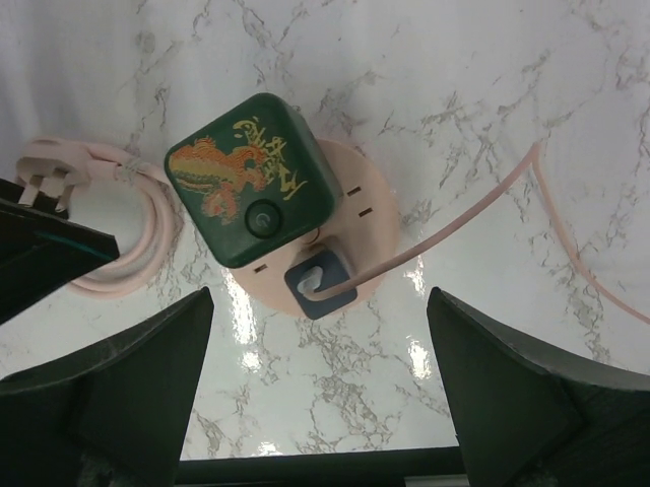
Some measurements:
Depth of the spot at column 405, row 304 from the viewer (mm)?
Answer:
250 mm.
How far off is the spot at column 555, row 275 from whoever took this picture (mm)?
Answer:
238 mm.
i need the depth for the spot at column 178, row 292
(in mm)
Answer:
262 mm.
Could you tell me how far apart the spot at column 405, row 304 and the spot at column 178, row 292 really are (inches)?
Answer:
5.8 in.
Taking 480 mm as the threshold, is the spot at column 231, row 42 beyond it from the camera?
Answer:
No.
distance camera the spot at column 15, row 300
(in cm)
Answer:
17.4 cm.
